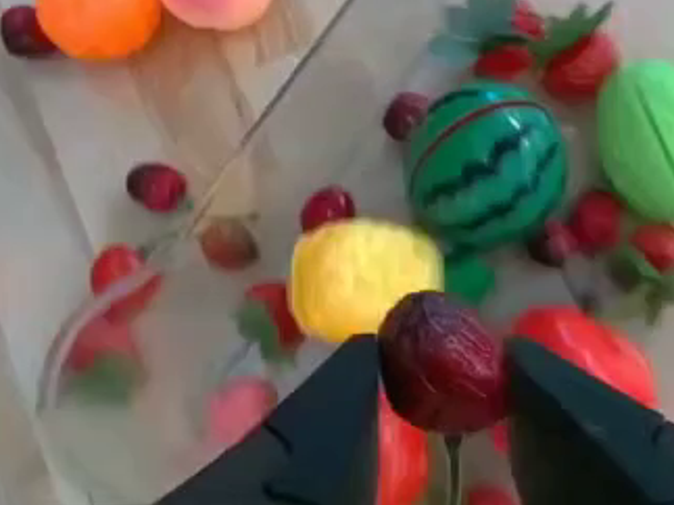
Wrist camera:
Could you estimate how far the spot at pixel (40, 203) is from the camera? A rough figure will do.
30 centimetres.
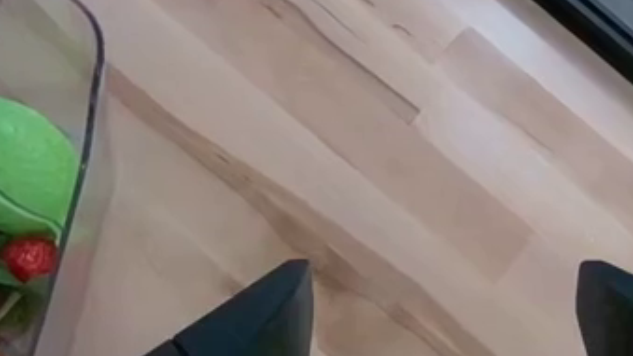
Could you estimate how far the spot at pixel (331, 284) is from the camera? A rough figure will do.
32 centimetres.
